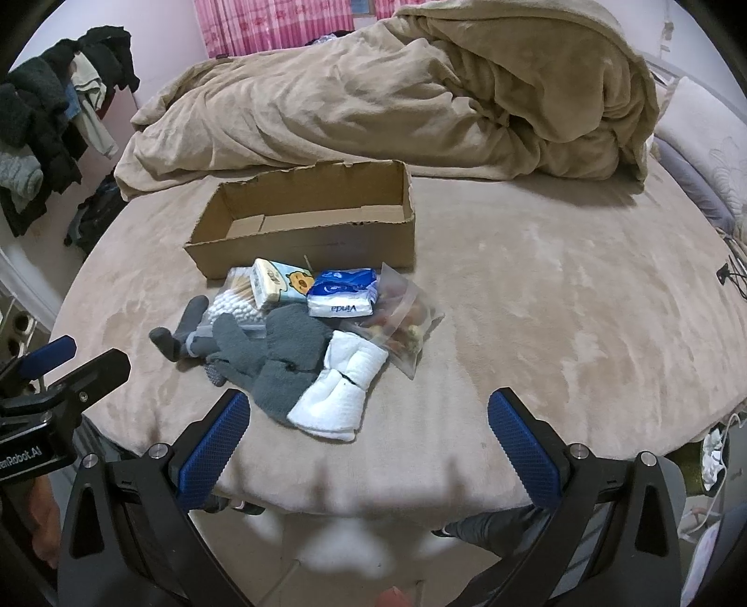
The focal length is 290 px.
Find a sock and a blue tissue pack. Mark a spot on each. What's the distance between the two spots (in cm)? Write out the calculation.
Sock: at (359, 359), depth ≈ 22.4 cm
Blue tissue pack: at (338, 293), depth ≈ 23.9 cm
Difference in the image plane ≈ 5.5 cm
Depth difference = 23.9 − 22.4 = 1.5 cm
Total distance = √(difference in the image plane² + depth difference²) = √(5.5² + 1.5²) = 5.7 cm
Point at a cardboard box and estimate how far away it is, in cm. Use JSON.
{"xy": [335, 226], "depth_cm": 25.3}
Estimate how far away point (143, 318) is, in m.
0.298
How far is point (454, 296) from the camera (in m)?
0.285
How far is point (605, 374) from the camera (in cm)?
22.0
